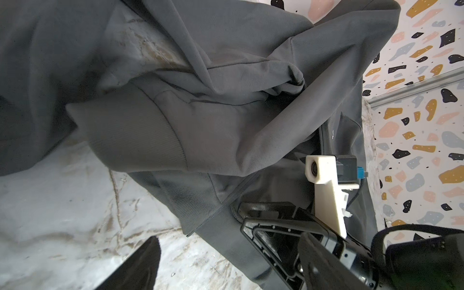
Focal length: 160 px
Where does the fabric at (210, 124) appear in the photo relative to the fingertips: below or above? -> above
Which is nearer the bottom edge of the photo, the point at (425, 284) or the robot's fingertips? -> the point at (425, 284)
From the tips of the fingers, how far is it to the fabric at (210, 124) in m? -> 0.121
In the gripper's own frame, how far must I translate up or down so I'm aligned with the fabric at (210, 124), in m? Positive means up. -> 0.033
